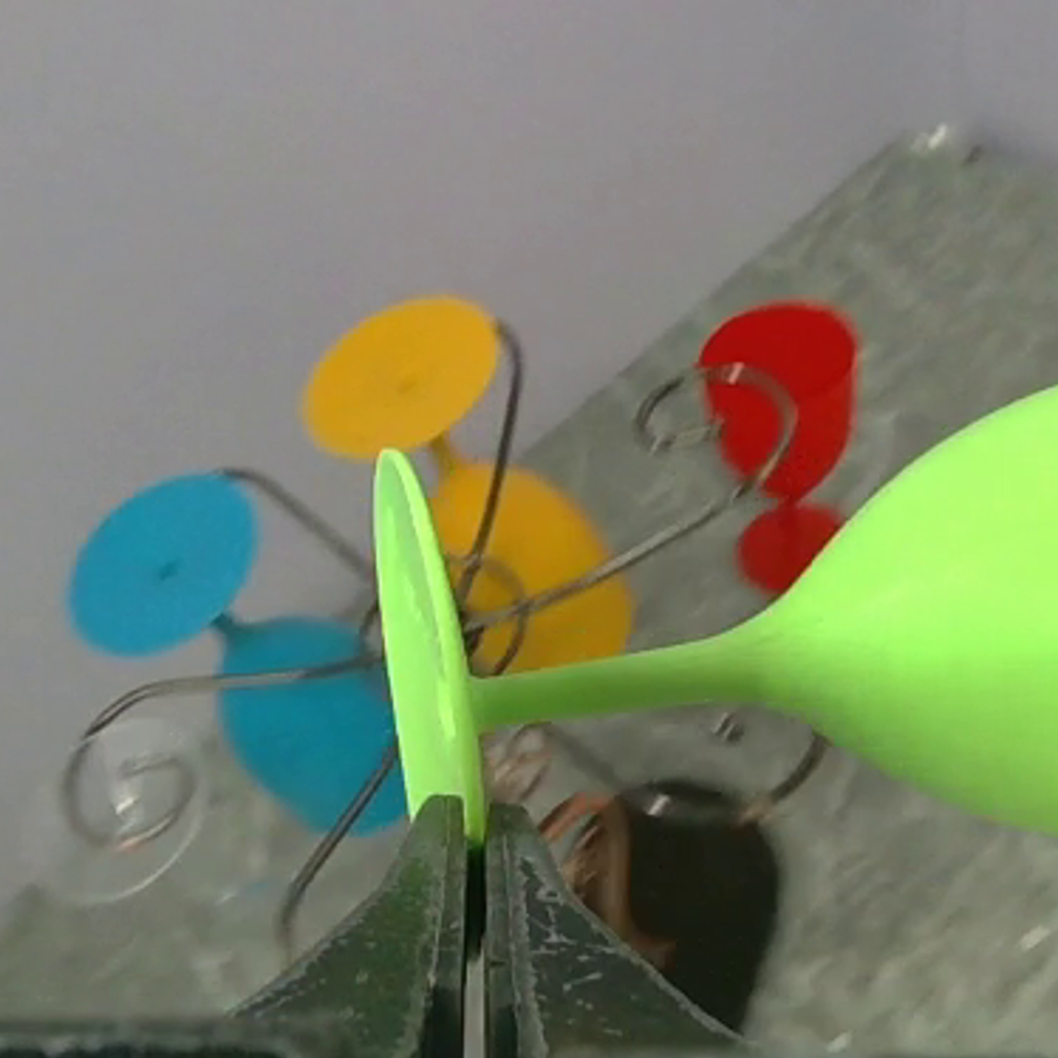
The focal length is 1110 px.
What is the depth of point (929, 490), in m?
0.163
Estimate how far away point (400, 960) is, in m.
0.092
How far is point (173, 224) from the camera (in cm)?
58.1
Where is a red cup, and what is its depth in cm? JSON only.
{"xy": [793, 530], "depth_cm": 71.0}
